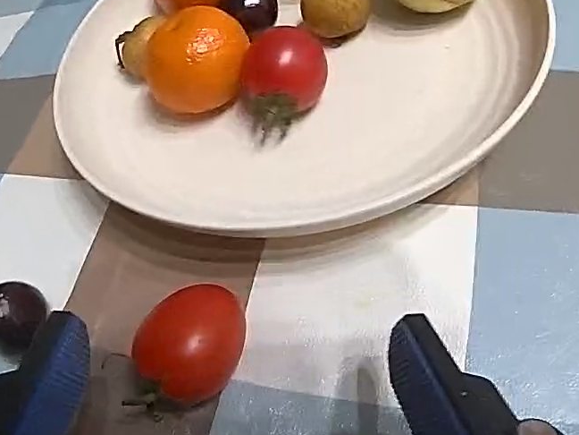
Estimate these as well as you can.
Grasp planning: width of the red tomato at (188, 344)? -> about 27 mm
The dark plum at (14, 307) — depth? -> about 164 mm
